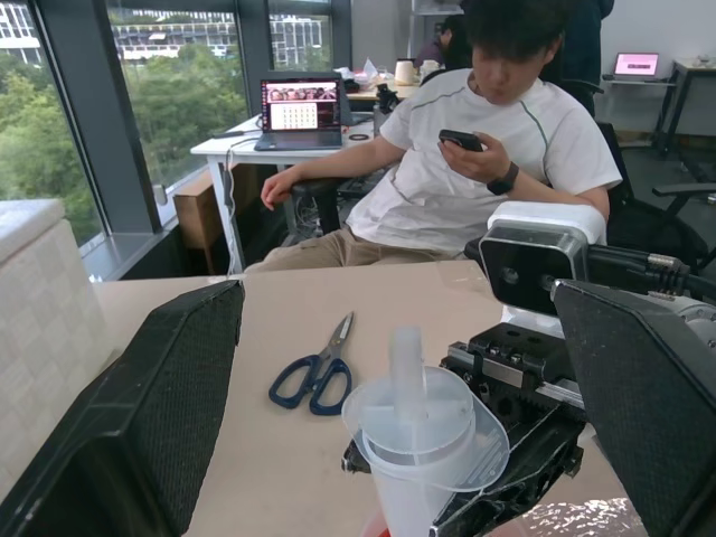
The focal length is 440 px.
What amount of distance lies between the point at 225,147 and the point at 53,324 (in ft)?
4.040

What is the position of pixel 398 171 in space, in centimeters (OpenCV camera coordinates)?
(9.9, -24.0, 107.5)

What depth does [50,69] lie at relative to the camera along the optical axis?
4.209ft

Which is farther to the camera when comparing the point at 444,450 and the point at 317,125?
the point at 317,125

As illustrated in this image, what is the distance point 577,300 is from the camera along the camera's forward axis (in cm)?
9.3

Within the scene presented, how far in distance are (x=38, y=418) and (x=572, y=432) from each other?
0.392 m

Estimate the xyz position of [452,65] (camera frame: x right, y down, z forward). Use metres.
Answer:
(0.233, -0.508, 1.085)

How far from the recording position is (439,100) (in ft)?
3.285

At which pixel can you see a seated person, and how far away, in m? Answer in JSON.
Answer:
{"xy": [482, 167], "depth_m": 0.792}

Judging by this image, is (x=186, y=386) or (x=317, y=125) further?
(x=317, y=125)

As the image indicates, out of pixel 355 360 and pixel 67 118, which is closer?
pixel 355 360

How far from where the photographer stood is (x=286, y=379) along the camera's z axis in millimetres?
427

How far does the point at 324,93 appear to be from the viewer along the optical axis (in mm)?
1559

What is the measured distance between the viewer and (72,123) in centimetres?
135.4

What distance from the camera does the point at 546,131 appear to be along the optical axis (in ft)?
3.089

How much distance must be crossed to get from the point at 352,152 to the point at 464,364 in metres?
1.008

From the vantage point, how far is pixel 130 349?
6.7cm

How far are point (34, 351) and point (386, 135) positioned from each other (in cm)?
90.5
